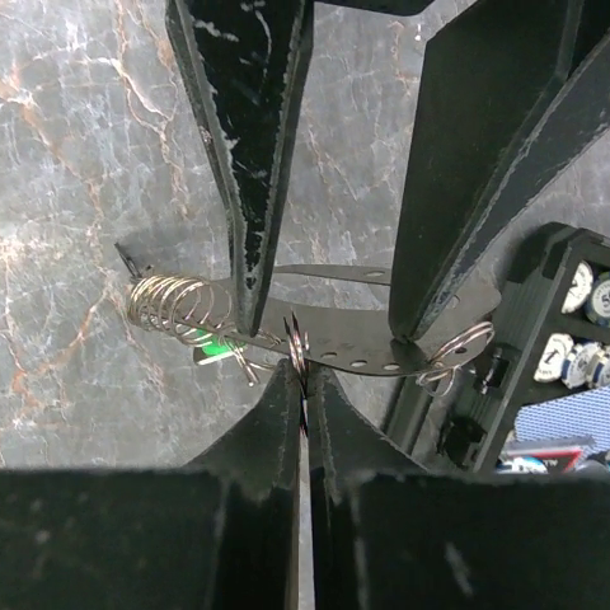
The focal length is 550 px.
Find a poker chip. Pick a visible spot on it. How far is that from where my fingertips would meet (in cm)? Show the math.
Where the fingertips would meet: at (305, 368), depth ≈ 15.0 cm
Poker chip: at (548, 374), depth ≈ 39.3 cm
Ahead = object depth - fingertip depth = 39.3 - 15.0 = 24.3 cm
Right of the fingertips ≈ 17.2 cm
Down from the fingertips ≈ 3.2 cm
Straight-line distance = √(ahead² + right² + down²) = √(24.3² + 17.2² + 3.2²) = 29.9 cm
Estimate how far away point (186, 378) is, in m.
0.357
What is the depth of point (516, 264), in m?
0.383
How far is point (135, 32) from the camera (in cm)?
28.9
